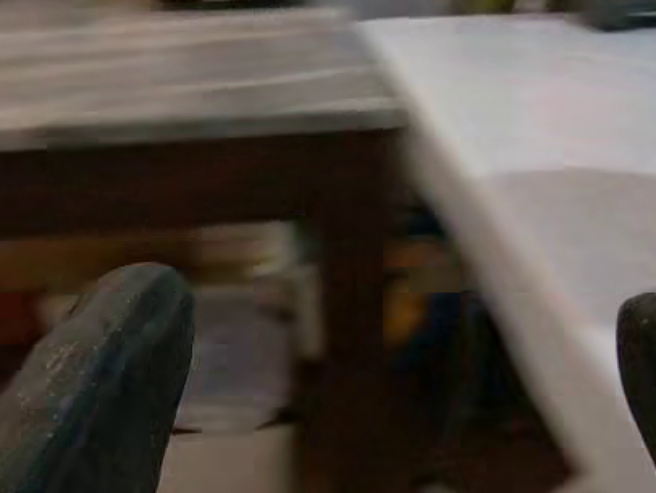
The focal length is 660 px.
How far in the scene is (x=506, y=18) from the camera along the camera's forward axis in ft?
2.376

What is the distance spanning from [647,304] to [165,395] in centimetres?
6.9

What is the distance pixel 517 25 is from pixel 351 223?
0.338 m

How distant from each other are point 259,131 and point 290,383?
1.755 ft

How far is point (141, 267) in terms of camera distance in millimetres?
95

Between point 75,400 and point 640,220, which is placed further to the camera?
point 640,220

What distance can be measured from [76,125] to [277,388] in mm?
526

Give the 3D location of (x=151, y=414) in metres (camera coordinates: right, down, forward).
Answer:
(-0.022, 0.021, 0.083)

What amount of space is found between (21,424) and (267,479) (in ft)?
3.049

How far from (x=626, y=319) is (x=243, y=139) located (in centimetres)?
37.2

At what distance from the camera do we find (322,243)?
1.660 feet

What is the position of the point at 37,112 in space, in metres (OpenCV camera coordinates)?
(-0.193, -0.089, 0.449)

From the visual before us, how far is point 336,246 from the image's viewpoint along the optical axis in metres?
0.508

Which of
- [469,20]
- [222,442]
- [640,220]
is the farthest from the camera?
[222,442]

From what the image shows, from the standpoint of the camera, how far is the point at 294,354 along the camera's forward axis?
0.960m

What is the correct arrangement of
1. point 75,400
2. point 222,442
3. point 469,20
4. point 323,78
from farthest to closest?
1. point 222,442
2. point 469,20
3. point 323,78
4. point 75,400

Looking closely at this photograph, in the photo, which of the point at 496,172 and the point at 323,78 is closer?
the point at 496,172

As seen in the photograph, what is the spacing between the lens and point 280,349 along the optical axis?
0.938m

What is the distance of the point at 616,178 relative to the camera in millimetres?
321

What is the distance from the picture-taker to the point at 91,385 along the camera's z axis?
0.223ft

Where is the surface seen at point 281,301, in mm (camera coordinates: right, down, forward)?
(-71, 87, 1033)

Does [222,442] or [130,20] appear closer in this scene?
[130,20]

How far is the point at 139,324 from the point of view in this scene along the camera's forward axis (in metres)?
0.082
